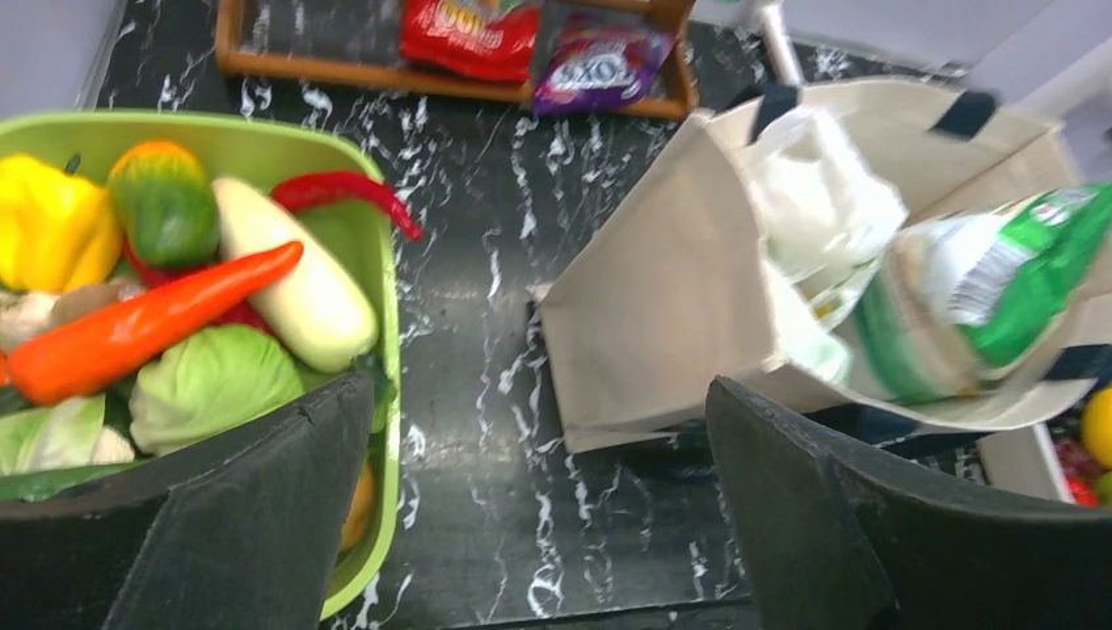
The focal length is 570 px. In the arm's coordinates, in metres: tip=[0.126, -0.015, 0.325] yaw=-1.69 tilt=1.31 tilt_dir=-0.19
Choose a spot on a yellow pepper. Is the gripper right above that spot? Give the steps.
Yellow pepper: at (46, 223)
Going straight down, the gripper lands at: (427, 510)
Error right in the picture ≈ -0.270 m
Error up in the picture ≈ 0.164 m
Picture right, in the arm's axes = (cos(yaw), sin(yaw)) = (cos(-1.69), sin(-1.69)) = (-0.119, -0.993)
Picture up, in the arm's axes = (-sin(yaw), cos(yaw)) = (0.993, -0.119)
Move = error right * picture right + error up * picture up = -0.270 * (-0.119, -0.993) + 0.164 * (0.993, -0.119) = (0.195, 0.249) m
Goal = tip + move = (0.126, -0.015) + (0.195, 0.249) = (0.321, 0.234) m
Distance to move = sqrt(0.195^2 + 0.249^2) = 0.316 m
Lined up (within 0.02 m)? 0.316 >= 0.02, so no
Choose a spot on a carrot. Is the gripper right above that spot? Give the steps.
Carrot: at (144, 328)
Going straight down, the gripper lands at: (427, 510)
Error right in the picture ≈ -0.185 m
Error up in the picture ≈ 0.088 m
Picture right, in the arm's axes = (cos(yaw), sin(yaw)) = (cos(-1.69), sin(-1.69)) = (-0.119, -0.993)
Picture up, in the arm's axes = (-sin(yaw), cos(yaw)) = (0.993, -0.119)
Move = error right * picture right + error up * picture up = -0.185 * (-0.119, -0.993) + 0.088 * (0.993, -0.119) = (0.109, 0.173) m
Goal = tip + move = (0.126, -0.015) + (0.109, 0.173) = (0.235, 0.158) m
Distance to move = sqrt(0.109^2 + 0.173^2) = 0.204 m
Lined up (within 0.02 m)? 0.204 >= 0.02, so no
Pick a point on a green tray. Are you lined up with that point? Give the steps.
Green tray: at (382, 269)
Going straight down, the gripper lands at: (427, 510)
Error right in the picture ≈ -0.054 m
Error up in the picture ≈ 0.157 m
Picture right, in the arm's axes = (cos(yaw), sin(yaw)) = (cos(-1.69), sin(-1.69)) = (-0.119, -0.993)
Picture up, in the arm's axes = (-sin(yaw), cos(yaw)) = (0.993, -0.119)
Move = error right * picture right + error up * picture up = -0.054 * (-0.119, -0.993) + 0.157 * (0.993, -0.119) = (0.162, 0.035) m
Goal = tip + move = (0.126, -0.015) + (0.162, 0.035) = (0.288, 0.020) m
Distance to move = sqrt(0.162^2 + 0.035^2) = 0.166 m
Lined up (within 0.02 m)? 0.166 >= 0.02, so no
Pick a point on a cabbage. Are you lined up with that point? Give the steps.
Cabbage: at (210, 387)
Going straight down, the gripper lands at: (427, 510)
Error right in the picture ≈ -0.143 m
Error up in the picture ≈ 0.056 m
Picture right, in the arm's axes = (cos(yaw), sin(yaw)) = (cos(-1.69), sin(-1.69)) = (-0.119, -0.993)
Picture up, in the arm's axes = (-sin(yaw), cos(yaw)) = (0.993, -0.119)
Move = error right * picture right + error up * picture up = -0.143 * (-0.119, -0.993) + 0.056 * (0.993, -0.119) = (0.073, 0.135) m
Goal = tip + move = (0.126, -0.015) + (0.073, 0.135) = (0.199, 0.120) m
Distance to move = sqrt(0.073^2 + 0.135^2) = 0.153 m
Lined up (within 0.02 m)? 0.153 >= 0.02, so no
